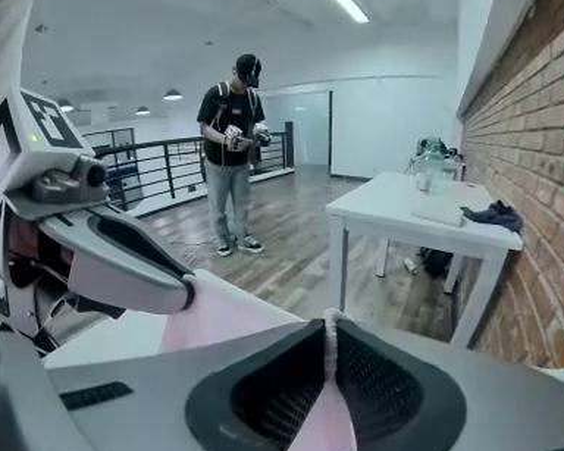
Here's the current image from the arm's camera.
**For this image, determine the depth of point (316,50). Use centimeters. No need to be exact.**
378 cm.

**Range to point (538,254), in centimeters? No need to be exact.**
The depth is 28 cm.

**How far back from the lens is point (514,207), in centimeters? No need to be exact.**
Its depth is about 45 cm.

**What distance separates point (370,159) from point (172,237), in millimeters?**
roughly 3582 mm

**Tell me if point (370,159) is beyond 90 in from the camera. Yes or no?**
yes

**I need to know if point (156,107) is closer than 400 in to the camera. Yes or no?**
yes

